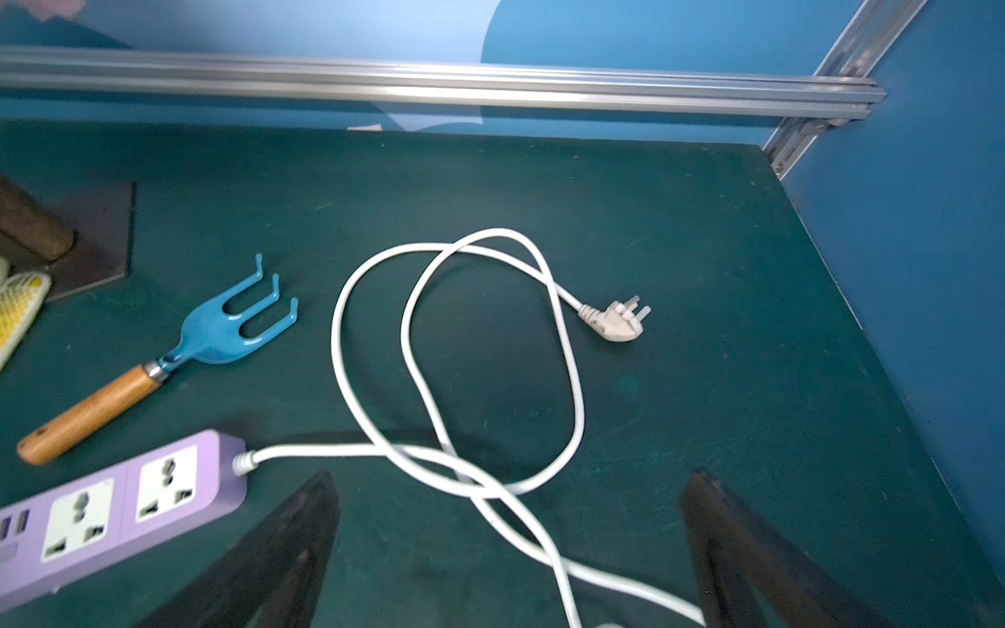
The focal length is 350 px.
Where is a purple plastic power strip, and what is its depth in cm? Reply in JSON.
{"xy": [85, 557], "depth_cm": 22.1}
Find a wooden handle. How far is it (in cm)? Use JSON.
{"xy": [85, 419], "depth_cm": 27.0}
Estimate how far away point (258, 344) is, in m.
0.319
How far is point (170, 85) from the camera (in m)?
0.406
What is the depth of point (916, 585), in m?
0.244
